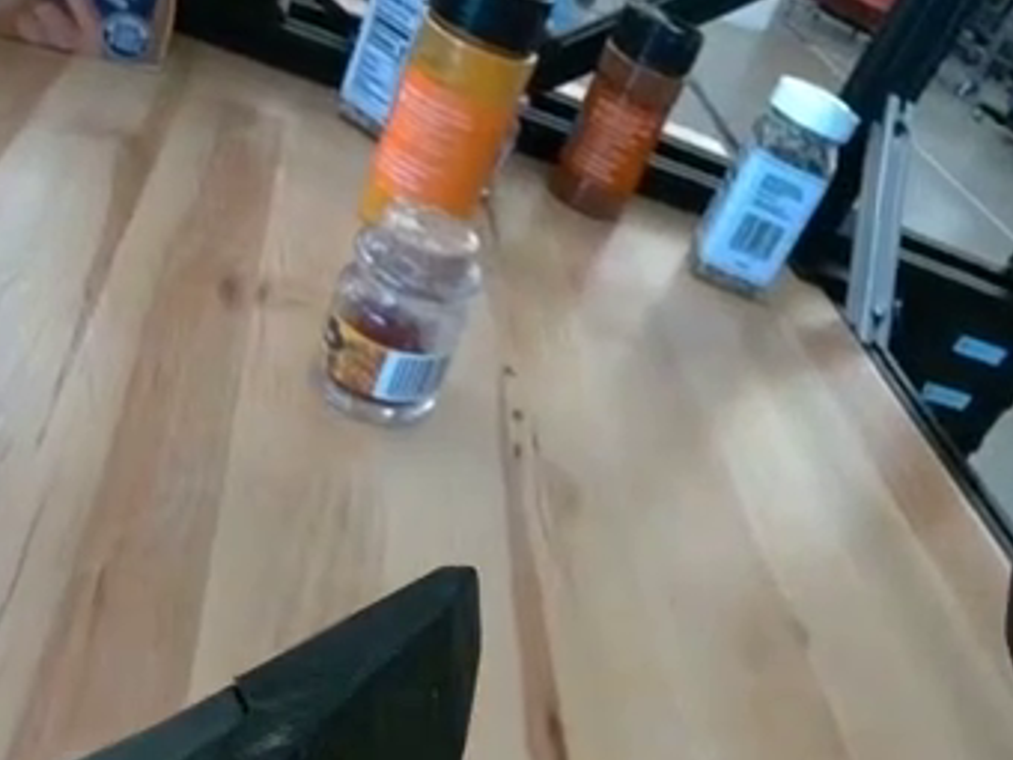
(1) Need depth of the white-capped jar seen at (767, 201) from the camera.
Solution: The z-distance from the camera to the white-capped jar seen at (767, 201) is 48.9cm.
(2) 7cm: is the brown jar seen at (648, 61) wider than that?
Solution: No
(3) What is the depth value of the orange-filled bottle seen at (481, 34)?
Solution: The photo places the orange-filled bottle seen at (481, 34) at a depth of 36.2cm.
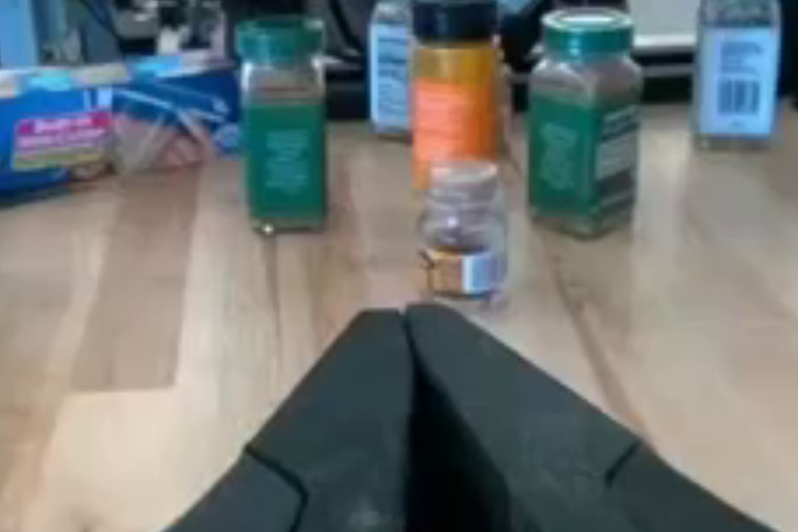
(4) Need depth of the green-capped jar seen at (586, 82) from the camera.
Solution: The z-distance from the camera to the green-capped jar seen at (586, 82) is 55.7cm.
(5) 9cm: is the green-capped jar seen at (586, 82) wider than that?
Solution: No
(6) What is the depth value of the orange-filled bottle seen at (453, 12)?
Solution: The photo places the orange-filled bottle seen at (453, 12) at a depth of 59.3cm.
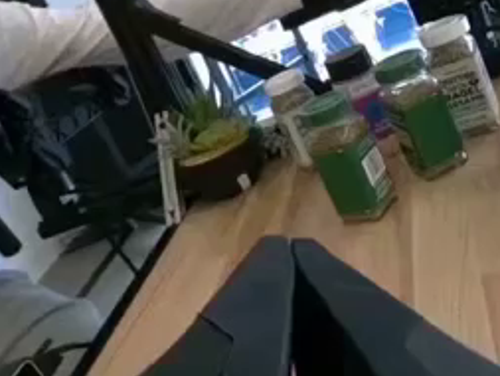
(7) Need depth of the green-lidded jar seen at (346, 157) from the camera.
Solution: The z-distance from the camera to the green-lidded jar seen at (346, 157) is 51.9cm.
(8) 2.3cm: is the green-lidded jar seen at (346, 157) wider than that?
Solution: Yes
